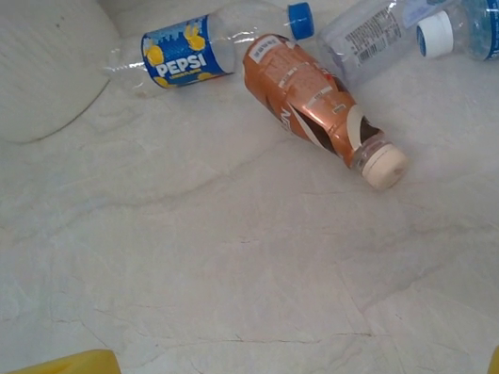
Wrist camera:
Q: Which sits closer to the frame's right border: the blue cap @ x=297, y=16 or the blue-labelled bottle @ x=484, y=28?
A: The blue-labelled bottle
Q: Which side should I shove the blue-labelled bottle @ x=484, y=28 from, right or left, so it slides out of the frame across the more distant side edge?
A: Right
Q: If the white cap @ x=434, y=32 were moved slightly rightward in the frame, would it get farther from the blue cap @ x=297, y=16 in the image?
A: Yes
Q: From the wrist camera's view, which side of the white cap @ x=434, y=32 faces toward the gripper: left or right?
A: Left
